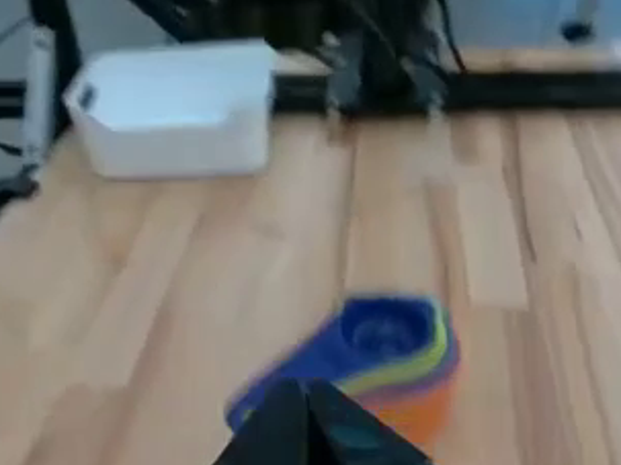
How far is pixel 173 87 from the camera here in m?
0.686

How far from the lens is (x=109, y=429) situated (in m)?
0.409

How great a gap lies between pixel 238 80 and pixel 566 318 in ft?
1.273

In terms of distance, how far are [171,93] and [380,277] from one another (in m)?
0.310

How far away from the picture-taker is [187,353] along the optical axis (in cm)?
46.3

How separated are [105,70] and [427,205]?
357 millimetres

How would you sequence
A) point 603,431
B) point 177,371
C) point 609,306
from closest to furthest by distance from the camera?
point 603,431 < point 177,371 < point 609,306

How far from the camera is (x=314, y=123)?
74.3 centimetres

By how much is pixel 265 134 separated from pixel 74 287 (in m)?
0.242

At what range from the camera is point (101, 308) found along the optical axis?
505 mm

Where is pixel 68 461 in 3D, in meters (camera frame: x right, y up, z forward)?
(-0.149, -0.141, 0.388)

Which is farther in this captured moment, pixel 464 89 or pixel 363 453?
pixel 464 89

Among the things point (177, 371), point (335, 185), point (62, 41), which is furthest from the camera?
point (62, 41)

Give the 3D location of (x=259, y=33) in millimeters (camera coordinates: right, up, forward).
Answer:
(-84, 311, 1076)

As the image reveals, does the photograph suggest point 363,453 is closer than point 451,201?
Yes

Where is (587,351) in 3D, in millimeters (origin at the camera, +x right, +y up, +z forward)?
(182, -80, 457)

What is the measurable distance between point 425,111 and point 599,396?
15.62 inches

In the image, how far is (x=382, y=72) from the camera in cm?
74.0

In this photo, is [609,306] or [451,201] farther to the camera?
[451,201]

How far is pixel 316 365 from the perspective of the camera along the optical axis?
356 millimetres

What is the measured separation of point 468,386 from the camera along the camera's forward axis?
1.421 ft

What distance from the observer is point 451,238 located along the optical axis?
565 millimetres

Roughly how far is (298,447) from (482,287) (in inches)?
17.88
